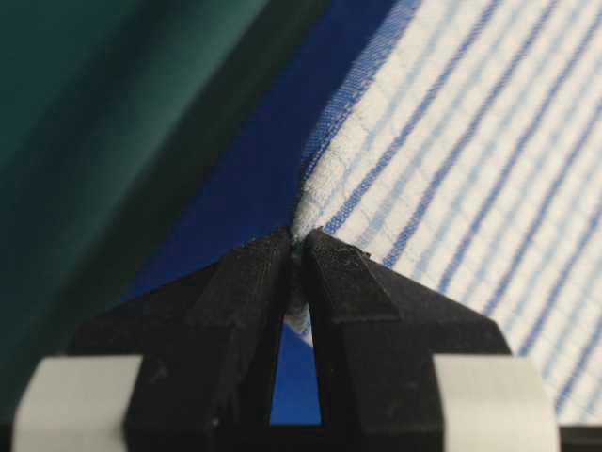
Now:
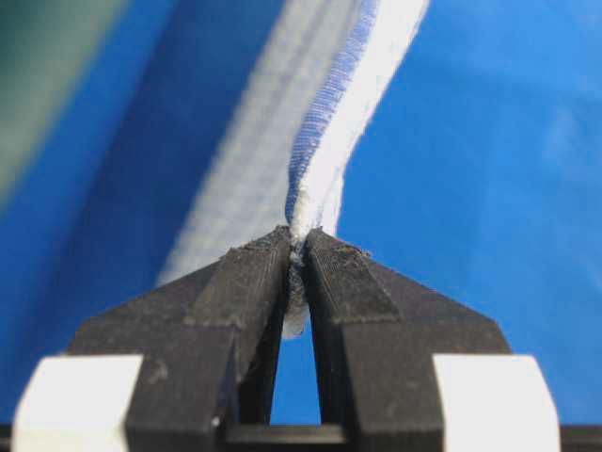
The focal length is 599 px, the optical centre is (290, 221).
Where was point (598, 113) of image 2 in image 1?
out of view
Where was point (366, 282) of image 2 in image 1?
on the gripper
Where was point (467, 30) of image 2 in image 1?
out of view
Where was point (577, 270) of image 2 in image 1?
out of view
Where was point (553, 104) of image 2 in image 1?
out of view
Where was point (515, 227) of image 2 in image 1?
out of view
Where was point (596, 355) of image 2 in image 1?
out of view
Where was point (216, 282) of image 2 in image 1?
on the gripper
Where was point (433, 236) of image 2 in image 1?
out of view
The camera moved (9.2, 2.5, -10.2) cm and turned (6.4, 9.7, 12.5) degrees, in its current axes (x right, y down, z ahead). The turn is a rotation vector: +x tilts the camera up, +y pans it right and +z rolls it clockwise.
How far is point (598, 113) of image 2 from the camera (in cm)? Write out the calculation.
Match in image 1: out of view, so can't triangulate
Estimated depth ≈ 35.3 cm
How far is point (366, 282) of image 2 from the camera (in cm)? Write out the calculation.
Match in image 1: it moves with the camera, so can't triangulate
Estimated depth ≈ 10.0 cm
